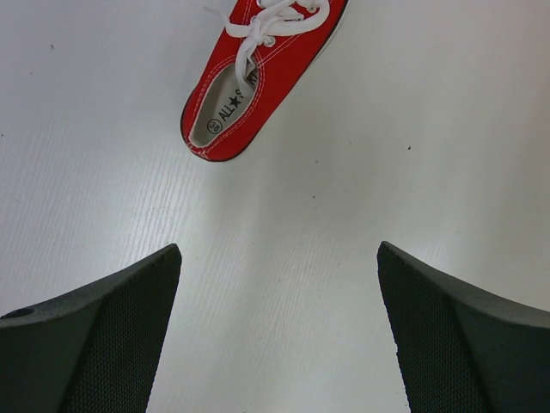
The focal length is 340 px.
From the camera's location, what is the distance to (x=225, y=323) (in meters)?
0.34

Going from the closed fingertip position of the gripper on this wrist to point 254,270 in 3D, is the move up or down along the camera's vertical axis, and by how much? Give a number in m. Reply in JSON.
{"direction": "down", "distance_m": 0.044}

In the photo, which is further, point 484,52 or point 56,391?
point 484,52

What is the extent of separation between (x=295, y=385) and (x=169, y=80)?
13.05 inches

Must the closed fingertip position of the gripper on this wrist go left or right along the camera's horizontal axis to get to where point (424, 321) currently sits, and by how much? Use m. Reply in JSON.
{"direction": "right", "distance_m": 0.045}

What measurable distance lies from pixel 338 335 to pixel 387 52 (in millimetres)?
294

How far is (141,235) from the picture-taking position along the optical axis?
1.029ft

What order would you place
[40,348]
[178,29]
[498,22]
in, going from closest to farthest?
[40,348] → [178,29] → [498,22]

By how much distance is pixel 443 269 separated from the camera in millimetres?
371

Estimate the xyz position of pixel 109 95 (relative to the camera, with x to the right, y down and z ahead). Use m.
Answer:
(-0.150, -0.099, 0.295)

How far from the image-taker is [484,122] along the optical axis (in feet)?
1.18

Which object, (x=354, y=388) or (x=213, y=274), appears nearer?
(x=213, y=274)

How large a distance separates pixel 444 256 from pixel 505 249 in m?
0.08

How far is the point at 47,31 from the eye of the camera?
11.07 inches

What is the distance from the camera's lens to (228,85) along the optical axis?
26.2cm

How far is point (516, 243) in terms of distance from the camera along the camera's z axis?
38.3 cm

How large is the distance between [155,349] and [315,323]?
10.15 inches

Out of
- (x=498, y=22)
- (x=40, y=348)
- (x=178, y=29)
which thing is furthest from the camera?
(x=498, y=22)

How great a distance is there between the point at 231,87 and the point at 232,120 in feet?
0.09

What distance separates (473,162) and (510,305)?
331 mm

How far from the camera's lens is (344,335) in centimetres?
36.1

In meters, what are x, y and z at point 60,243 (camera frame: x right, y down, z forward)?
(-0.199, 0.033, 0.302)

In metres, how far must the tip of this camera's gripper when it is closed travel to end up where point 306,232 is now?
0.19

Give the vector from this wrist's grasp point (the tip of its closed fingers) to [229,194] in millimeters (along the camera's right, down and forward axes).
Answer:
(-47, -31, 173)

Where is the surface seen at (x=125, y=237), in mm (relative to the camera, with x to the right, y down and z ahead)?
(-143, 28, 311)

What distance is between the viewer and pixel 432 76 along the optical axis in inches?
13.48

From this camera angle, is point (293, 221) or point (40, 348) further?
point (293, 221)
